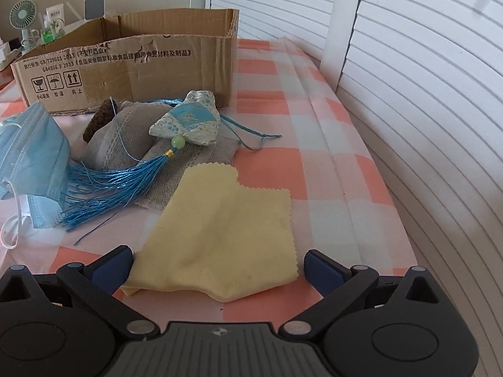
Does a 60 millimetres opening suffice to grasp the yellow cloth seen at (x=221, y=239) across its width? no
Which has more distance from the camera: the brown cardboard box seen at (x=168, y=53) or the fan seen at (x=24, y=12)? the fan
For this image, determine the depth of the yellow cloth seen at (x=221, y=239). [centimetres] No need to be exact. 13 centimetres
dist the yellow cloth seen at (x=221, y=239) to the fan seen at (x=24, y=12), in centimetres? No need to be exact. 94 centimetres
